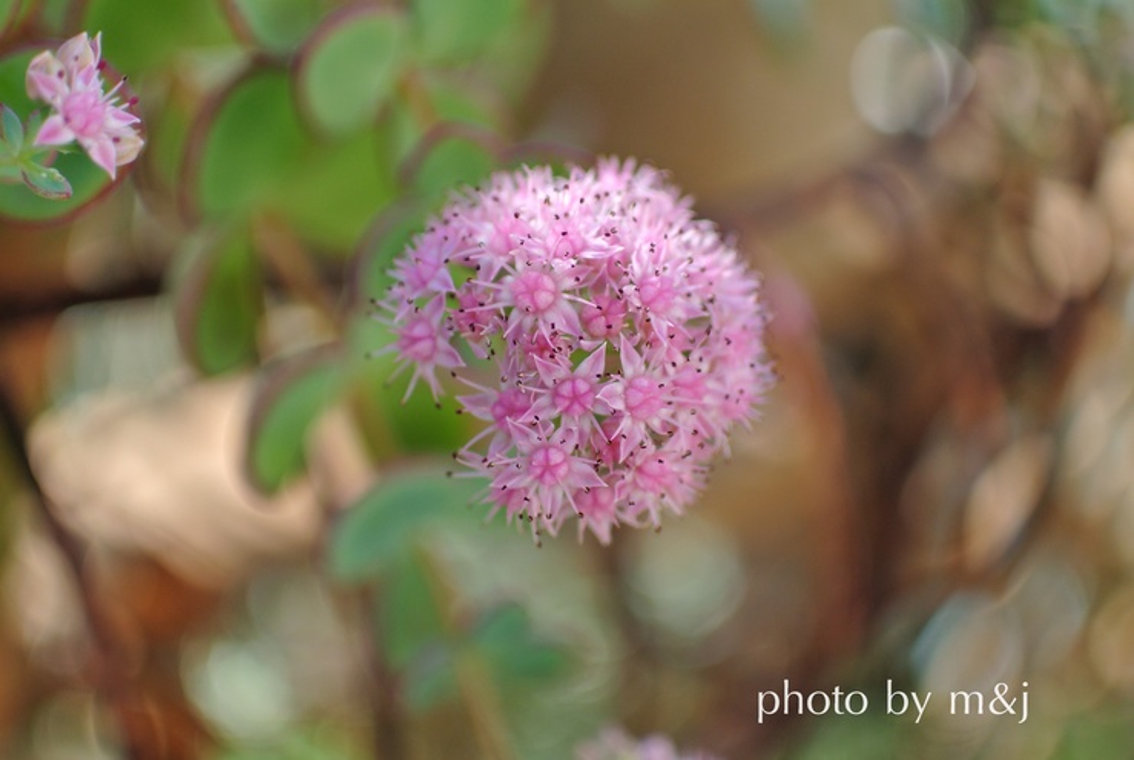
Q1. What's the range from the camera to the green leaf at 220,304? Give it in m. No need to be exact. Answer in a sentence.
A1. The range from the camera to the green leaf at 220,304 is 0.18 meters.

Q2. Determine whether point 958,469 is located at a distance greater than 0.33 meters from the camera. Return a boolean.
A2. False

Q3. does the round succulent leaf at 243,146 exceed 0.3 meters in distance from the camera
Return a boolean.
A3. False

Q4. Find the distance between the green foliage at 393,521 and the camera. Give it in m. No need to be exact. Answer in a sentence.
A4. The green foliage at 393,521 appears at a camera distance of 0.17 meters.

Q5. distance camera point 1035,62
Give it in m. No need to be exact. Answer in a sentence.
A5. The distance between the lens and point 1035,62 is 0.24 meters.

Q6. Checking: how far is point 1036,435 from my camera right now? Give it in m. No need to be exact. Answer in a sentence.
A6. Relative to the camera, point 1036,435 sits at a depth of 0.24 meters.

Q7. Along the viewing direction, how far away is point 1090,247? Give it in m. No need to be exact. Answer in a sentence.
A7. From the viewpoint of this photo, point 1090,247 is 0.24 meters away.

